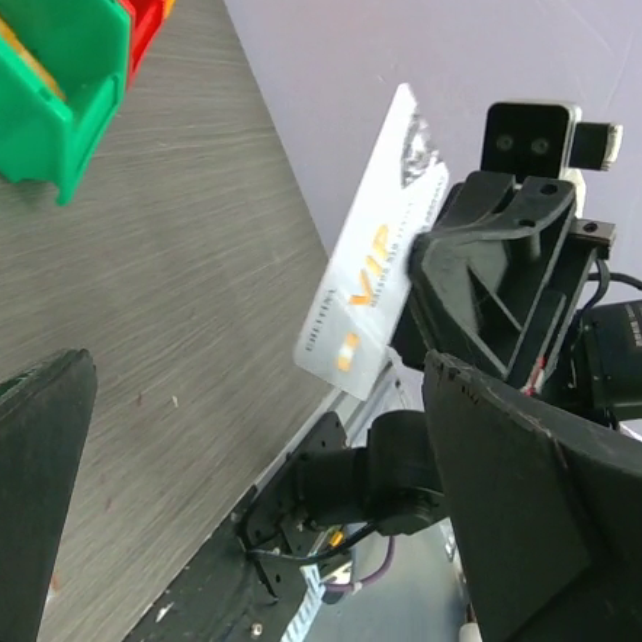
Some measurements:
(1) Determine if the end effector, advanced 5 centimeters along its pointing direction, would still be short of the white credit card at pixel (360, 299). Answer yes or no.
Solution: No.
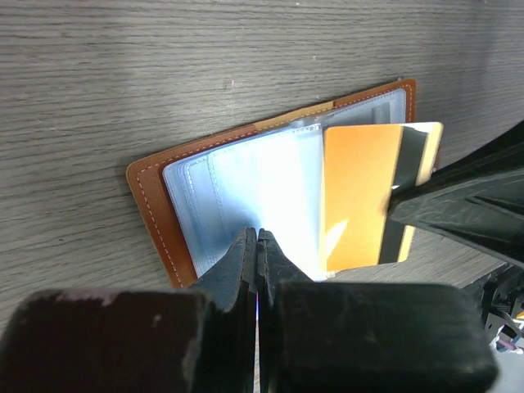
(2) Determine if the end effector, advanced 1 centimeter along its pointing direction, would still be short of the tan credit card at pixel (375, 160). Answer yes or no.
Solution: Yes.
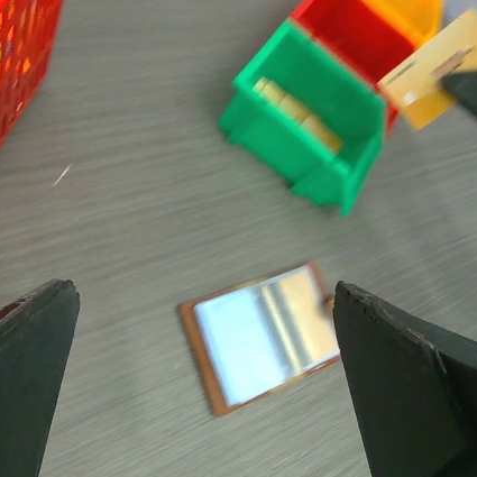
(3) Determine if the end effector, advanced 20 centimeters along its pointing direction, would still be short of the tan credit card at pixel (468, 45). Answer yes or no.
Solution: Yes.
